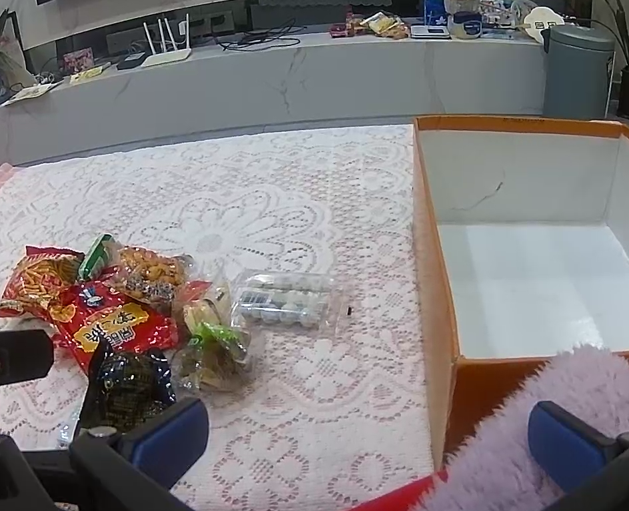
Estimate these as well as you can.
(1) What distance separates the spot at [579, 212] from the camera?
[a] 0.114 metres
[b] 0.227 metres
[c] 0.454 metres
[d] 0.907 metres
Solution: [c]
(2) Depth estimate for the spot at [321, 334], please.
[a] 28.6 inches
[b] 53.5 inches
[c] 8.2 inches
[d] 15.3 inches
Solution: [d]
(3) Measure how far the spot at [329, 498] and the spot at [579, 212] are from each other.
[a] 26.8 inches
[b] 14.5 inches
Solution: [b]
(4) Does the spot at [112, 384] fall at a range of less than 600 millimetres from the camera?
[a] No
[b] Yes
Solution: [b]
